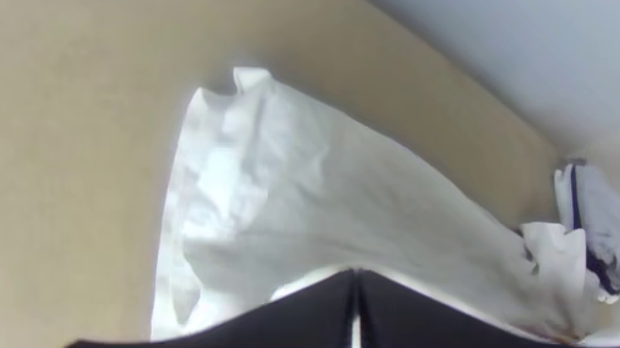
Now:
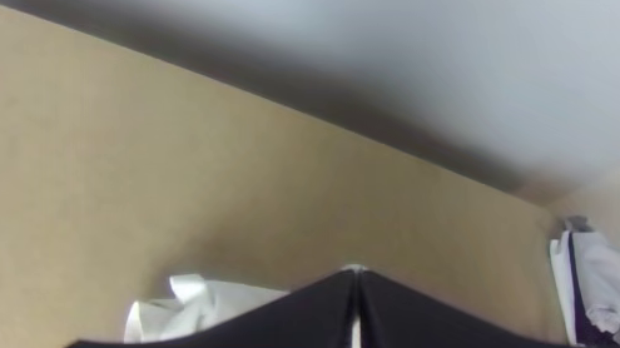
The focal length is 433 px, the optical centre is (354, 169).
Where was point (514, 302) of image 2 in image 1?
[522, 207]
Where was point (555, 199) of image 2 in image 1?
[561, 146]
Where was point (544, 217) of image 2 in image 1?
[550, 151]
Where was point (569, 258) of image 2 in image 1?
[571, 187]
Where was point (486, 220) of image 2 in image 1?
[501, 131]
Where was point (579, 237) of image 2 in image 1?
[581, 170]
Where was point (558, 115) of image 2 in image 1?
[568, 63]
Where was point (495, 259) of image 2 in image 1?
[508, 165]
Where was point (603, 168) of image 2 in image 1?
[604, 127]
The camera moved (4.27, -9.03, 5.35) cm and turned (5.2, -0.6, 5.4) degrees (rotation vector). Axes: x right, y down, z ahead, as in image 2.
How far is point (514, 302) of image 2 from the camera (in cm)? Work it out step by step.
Same point in image 1: (522, 207)
Lens distortion: too large to triangulate
Estimated depth ~ 51.4 cm
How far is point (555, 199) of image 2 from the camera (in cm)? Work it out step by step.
Same point in image 1: (561, 146)
Lens distortion: too large to triangulate
Estimated depth ~ 121.3 cm
